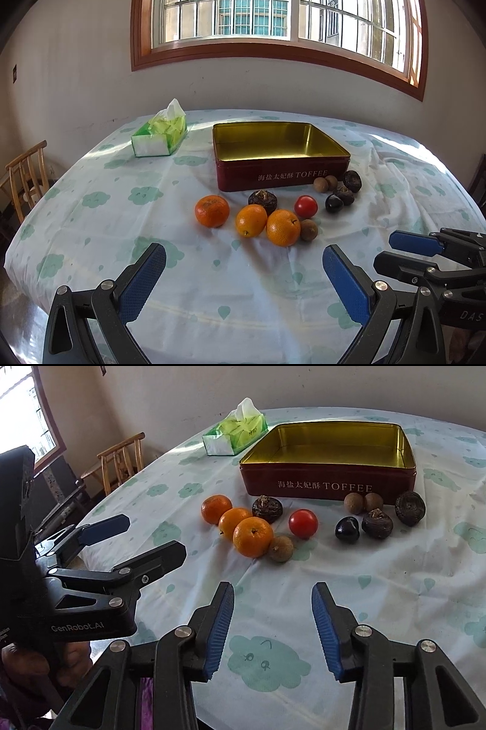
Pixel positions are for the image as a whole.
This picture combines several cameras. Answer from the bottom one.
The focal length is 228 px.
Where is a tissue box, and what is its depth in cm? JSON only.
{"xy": [236, 435], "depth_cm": 44.5}
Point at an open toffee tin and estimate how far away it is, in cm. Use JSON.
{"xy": [329, 479], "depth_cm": 26.7}
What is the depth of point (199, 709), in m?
0.13
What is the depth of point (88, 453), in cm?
193.3
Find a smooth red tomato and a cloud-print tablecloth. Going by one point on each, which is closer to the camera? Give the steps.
Smooth red tomato: pixel (303, 524), depth ≈ 23.2 cm
Cloud-print tablecloth: pixel (440, 574), depth ≈ 16.7 cm
Comparison: 16.7 < 23.2
Closer to the camera: cloud-print tablecloth
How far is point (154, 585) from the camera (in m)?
0.24
